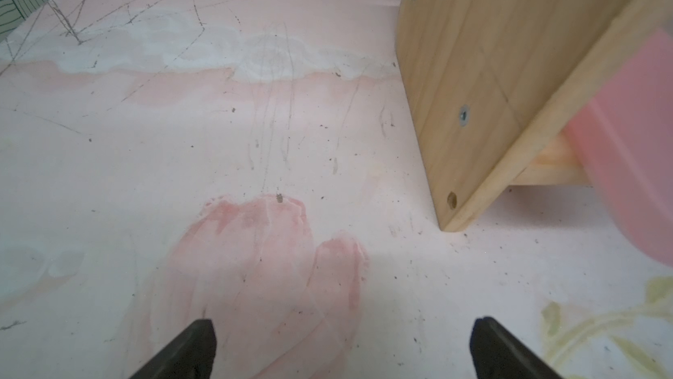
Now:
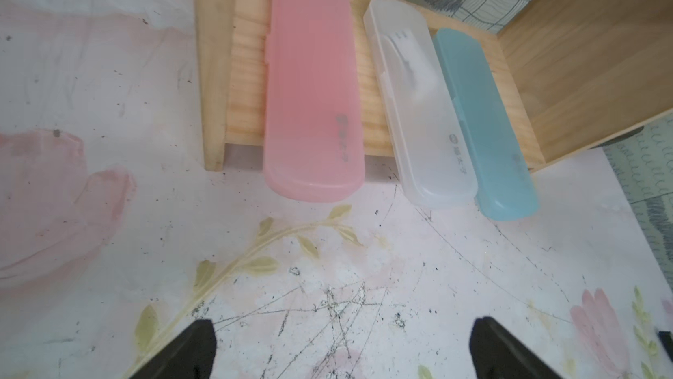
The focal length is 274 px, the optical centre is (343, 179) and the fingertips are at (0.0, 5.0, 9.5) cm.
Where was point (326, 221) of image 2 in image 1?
[647, 308]
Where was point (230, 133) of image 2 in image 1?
[535, 165]
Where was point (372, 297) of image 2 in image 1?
out of view
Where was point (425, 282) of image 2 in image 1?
out of view
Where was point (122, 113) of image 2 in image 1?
[336, 168]
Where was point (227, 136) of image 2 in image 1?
[525, 172]
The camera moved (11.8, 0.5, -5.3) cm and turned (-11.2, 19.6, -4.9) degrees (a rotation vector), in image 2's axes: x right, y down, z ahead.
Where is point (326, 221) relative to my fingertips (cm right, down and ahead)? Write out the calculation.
In image 1: (647, 308)
Lens distortion: small
Without the rotation = (647, 308) rotated by (11.2, -19.6, 4.9) degrees = (474, 241)
Parallax in x = 474 - 326 = 148 px
Pixels from centre = 474 - 343 = 131 px
Depth = (focal length * move right - pixels from centre * move ahead) / parallax = (274 * 11.8 - 131 * (-5.3)) / 148 = (3233.2 - (-694.3)) / 148 = 3927.5 / 148 = 26.5 cm
Right of the camera: about -1.6 cm
Down from the camera: about 3.9 cm
Offset = (right, down, depth) - fingertips = (-1.6, 3.9, 26.5) - (0.0, 5.0, 9.5) = (-1.6, -1.1, 17.0) cm
Would closing now pinch that exact spot? no
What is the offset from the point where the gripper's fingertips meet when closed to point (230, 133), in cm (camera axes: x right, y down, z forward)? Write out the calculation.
In image 1: (535, 165)
Lens distortion: small
Without the rotation = (535, 165) rotated by (11.2, -19.6, 4.9) degrees = (424, 127)
Parallax in x = 424 - 230 = 194 px
Pixels from centre = 424 - 343 = 81 px
Depth = (focal length * move right - pixels from centre * move ahead) / parallax = (274 * 11.8 - 81 * (-5.3)) / 194 = (3233.2 - (-429.3)) / 194 = 3662.5 / 194 = 18.9 cm
Right of the camera: about -7.8 cm
Down from the camera: about -3.0 cm
Offset = (right, down, depth) - fingertips = (-7.8, -3.0, 18.9) - (0.0, 5.0, 9.5) = (-7.8, -8.0, 9.4) cm
Would closing now pinch that exact spot? no
